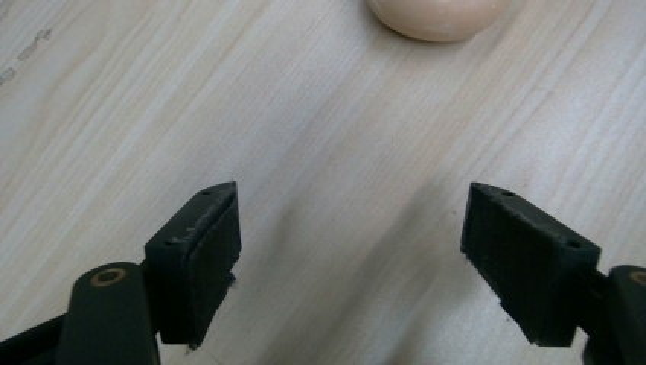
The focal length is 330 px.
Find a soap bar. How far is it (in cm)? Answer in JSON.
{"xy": [436, 20], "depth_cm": 11.0}
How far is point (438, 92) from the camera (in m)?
0.13
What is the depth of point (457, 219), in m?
0.12
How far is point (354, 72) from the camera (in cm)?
13.1
